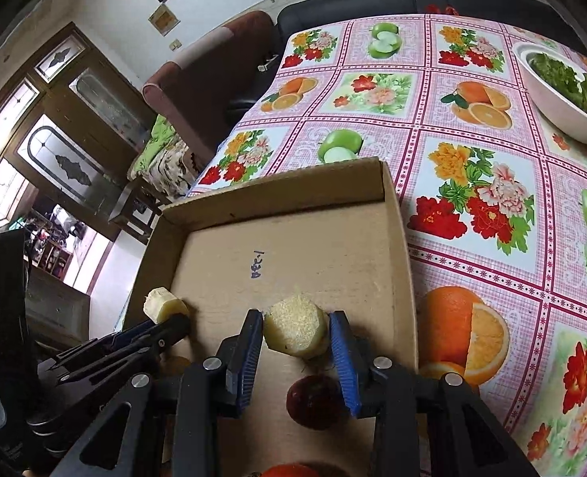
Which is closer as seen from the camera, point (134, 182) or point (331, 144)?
point (331, 144)

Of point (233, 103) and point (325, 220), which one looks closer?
point (325, 220)

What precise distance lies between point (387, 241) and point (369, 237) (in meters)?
0.012

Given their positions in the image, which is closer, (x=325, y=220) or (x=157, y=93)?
(x=325, y=220)

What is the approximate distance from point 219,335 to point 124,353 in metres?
0.072

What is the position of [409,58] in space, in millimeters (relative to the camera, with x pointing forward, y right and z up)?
(227, 147, 235)

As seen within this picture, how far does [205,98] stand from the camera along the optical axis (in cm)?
104.6

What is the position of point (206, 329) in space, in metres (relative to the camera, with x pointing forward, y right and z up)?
(0.168, -0.066, -0.068)

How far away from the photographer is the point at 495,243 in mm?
116

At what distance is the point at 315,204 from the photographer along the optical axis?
17.9cm

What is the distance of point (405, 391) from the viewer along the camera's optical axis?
0.060m

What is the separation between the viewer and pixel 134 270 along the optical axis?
71.79 inches

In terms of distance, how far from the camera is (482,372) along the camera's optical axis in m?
0.087

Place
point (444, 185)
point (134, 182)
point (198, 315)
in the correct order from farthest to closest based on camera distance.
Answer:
point (134, 182)
point (198, 315)
point (444, 185)

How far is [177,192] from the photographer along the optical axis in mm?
1805

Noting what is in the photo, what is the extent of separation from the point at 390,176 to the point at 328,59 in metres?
0.284

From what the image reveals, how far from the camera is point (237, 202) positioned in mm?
192

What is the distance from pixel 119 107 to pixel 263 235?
3.236 m

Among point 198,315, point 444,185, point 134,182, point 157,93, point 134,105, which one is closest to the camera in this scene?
point 444,185

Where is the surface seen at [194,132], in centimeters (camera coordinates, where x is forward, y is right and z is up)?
(109.0, -50.0, 54.4)

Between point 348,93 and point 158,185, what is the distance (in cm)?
201.2

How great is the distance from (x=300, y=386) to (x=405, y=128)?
0.216 meters

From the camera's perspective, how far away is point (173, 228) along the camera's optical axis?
0.739 feet
